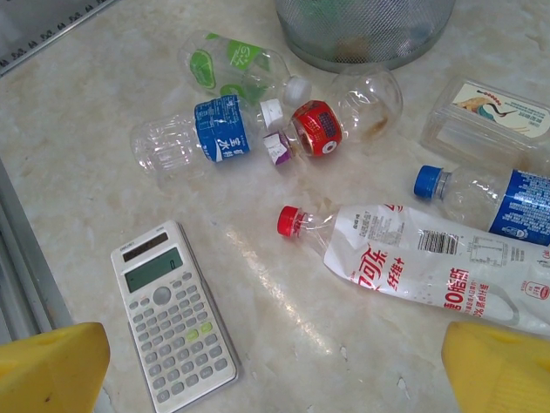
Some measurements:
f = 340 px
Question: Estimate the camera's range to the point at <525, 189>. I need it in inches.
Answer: From the viewpoint of this photo, the point at <525, 189> is 10.5 in away.

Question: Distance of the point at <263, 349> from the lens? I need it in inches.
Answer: The camera's distance to the point at <263, 349> comes out to 12.0 in.

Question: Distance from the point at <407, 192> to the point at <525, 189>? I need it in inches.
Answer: Between the point at <525, 189> and the point at <407, 192>, the distance is 3.9 in.

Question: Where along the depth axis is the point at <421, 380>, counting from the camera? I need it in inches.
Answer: The depth of the point at <421, 380> is 10.9 in.

